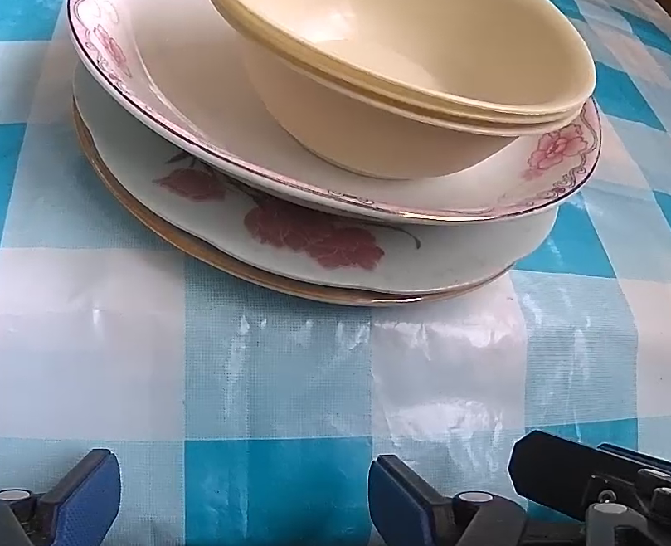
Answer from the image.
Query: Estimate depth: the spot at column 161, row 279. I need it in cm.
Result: 17.2 centimetres.
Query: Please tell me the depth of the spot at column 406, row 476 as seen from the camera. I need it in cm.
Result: 12.8 centimetres.
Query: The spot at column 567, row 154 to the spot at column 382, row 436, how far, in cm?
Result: 10.6 centimetres.
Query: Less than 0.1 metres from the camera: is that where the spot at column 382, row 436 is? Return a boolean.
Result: False
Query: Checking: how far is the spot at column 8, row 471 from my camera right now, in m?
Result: 0.145 metres.
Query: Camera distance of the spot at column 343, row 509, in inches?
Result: 6.7 inches.
